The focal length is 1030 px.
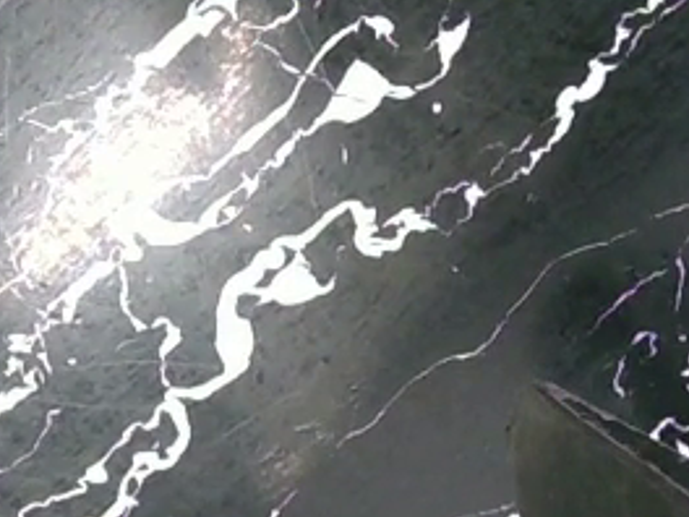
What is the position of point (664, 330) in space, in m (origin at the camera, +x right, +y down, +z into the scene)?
(0.096, 0.022, 0.324)

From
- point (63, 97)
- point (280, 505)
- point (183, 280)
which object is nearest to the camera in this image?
point (63, 97)

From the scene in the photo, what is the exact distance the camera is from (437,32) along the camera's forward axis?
0.292 meters

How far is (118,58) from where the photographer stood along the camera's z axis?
0.960ft

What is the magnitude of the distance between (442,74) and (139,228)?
0.101 metres

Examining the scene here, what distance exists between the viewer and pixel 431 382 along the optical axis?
330 millimetres

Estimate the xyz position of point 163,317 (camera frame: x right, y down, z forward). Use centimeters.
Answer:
(-5.8, 1.9, 32.2)

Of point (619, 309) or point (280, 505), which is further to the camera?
point (280, 505)

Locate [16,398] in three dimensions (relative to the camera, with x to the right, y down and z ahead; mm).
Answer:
(-110, 47, 332)

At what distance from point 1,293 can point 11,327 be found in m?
0.012

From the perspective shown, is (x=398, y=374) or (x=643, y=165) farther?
(x=398, y=374)

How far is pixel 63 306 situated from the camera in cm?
32.0

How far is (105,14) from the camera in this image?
0.288 meters

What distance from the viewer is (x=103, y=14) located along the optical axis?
288 millimetres

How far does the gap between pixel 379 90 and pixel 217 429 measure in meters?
0.123

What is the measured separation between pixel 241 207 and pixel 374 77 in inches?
2.18

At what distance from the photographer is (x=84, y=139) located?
0.301 metres

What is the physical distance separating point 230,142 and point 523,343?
0.110 m

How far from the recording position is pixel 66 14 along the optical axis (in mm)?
288

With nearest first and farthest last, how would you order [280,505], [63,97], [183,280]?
[63,97] → [183,280] → [280,505]

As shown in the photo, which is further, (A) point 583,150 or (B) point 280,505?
(B) point 280,505

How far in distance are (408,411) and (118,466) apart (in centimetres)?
9.9

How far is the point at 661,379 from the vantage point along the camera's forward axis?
33.1 centimetres
